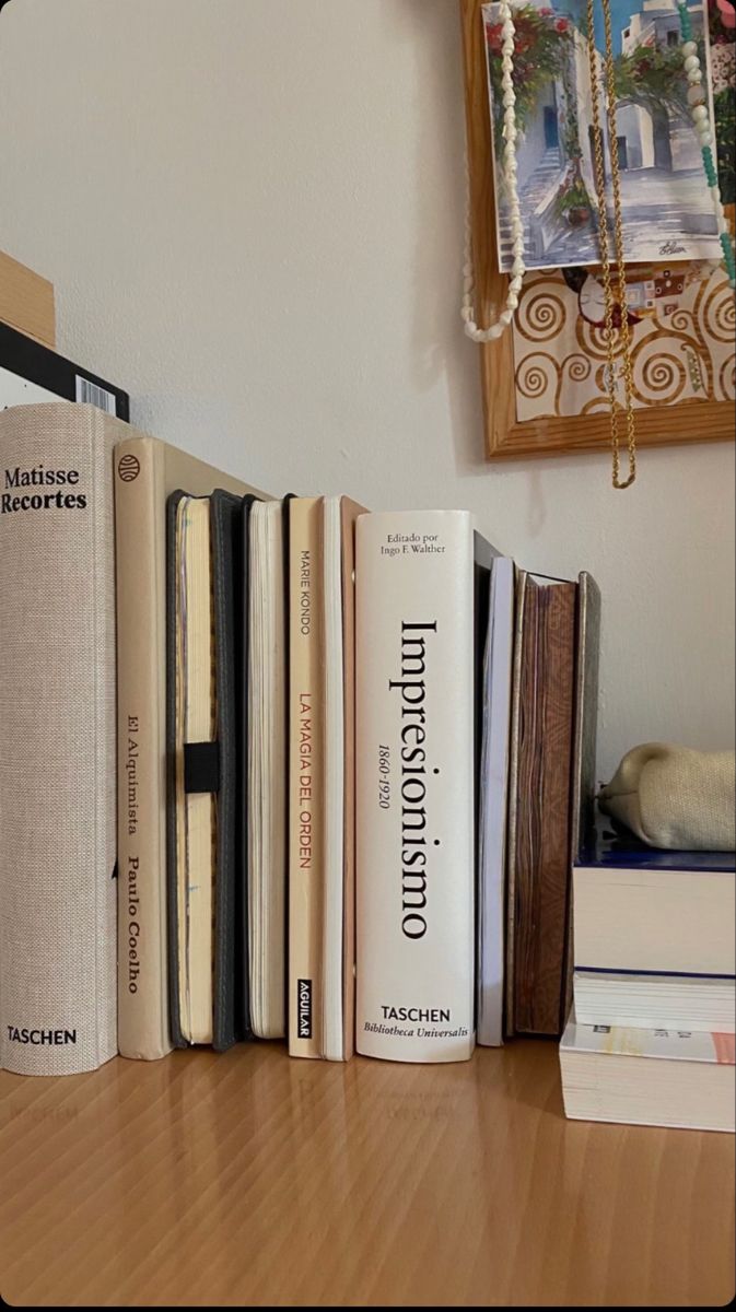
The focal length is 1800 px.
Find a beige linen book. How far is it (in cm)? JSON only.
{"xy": [147, 729], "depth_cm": 65.7}
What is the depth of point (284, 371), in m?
0.796
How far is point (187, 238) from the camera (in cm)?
80.9
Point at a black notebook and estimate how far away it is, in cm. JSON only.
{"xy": [206, 766], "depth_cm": 65.9}
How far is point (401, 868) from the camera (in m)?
0.645
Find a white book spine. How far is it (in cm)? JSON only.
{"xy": [415, 782], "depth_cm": 64.5}
